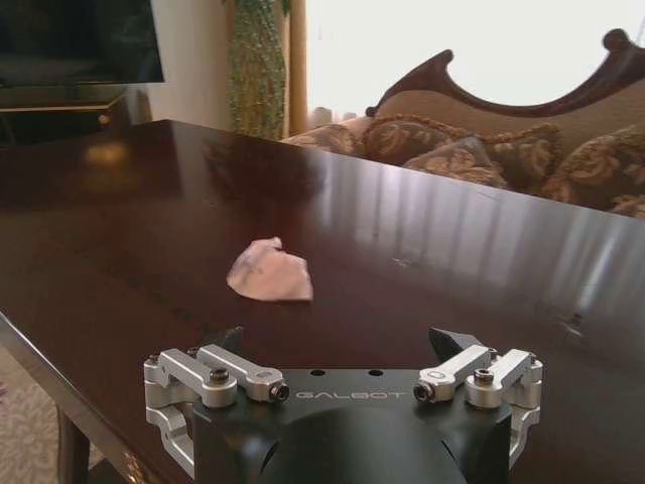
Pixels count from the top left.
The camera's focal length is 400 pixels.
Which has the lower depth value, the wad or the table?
The wad
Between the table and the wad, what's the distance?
Approximately 17.7 centimeters
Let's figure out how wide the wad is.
Approximately 5.6 centimeters
